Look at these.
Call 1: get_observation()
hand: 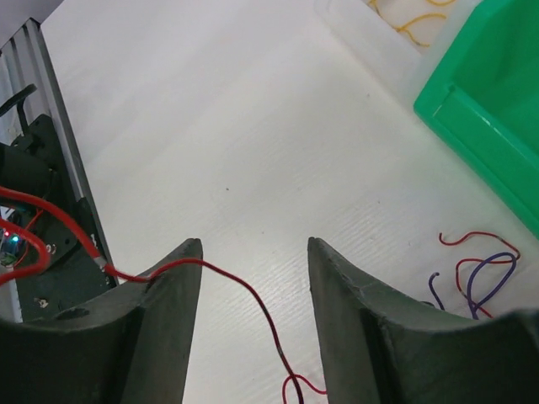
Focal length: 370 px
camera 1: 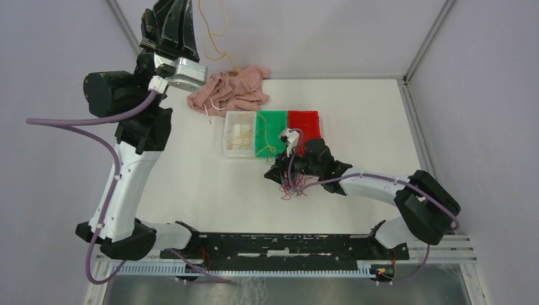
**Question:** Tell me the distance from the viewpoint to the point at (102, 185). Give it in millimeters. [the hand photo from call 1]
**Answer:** 373

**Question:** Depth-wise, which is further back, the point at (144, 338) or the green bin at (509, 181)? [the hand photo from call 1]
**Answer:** green bin at (509, 181)

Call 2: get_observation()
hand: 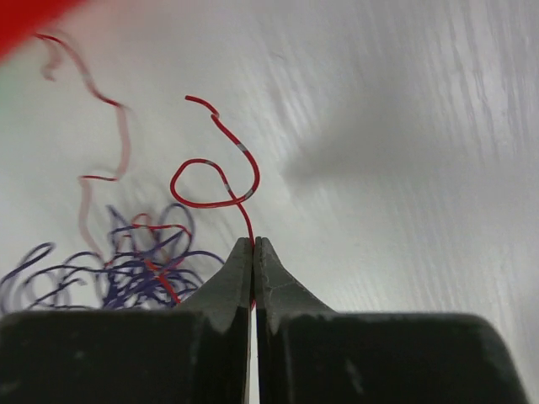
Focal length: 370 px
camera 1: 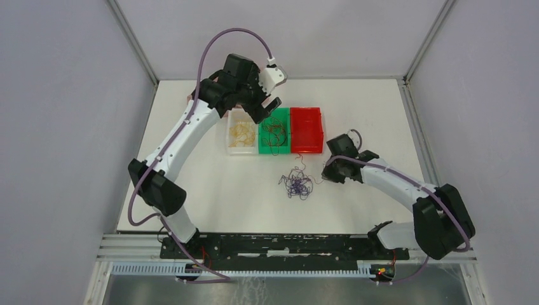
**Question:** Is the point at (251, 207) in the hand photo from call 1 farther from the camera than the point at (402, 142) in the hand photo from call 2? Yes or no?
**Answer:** yes

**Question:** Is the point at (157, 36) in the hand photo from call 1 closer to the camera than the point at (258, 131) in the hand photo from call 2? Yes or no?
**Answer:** no

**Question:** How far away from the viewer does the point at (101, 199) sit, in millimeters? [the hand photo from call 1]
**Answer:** 369

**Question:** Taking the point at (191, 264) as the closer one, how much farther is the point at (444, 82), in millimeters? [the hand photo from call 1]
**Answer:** 87

